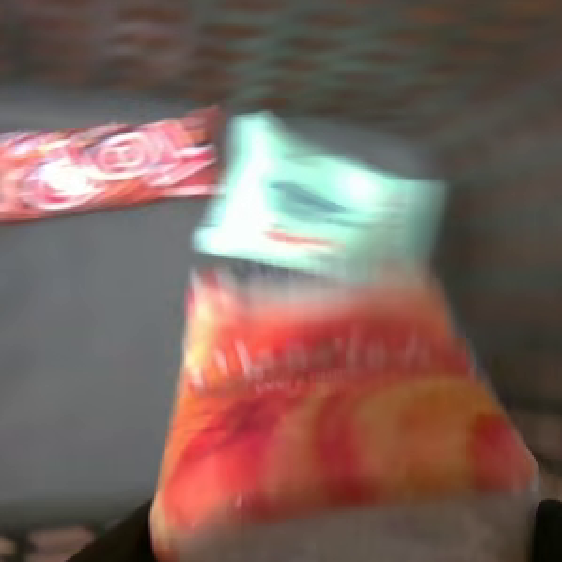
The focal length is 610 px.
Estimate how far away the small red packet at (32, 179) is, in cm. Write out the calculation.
Real span ≈ 4.3 cm
Edges: (29, 132), (36, 218)
Span in the image = √((36 - 29)² + (218 - 132)²) = 86 px
Depth = focal length · real span / span in the image = 610 · 4.3 / 86 = 30.5 cm
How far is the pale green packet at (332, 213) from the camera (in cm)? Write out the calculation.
Real span ≈ 13.6 cm
Edges: (223, 178), (430, 246)
Span in the image = √((430 - 223)² + (246 - 178)²) = 218 px
Depth = focal length · real span / span in the image = 610 · 13.6 / 218 = 38.1 cm
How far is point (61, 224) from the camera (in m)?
0.32
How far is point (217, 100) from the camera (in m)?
0.33
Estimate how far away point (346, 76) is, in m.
0.30
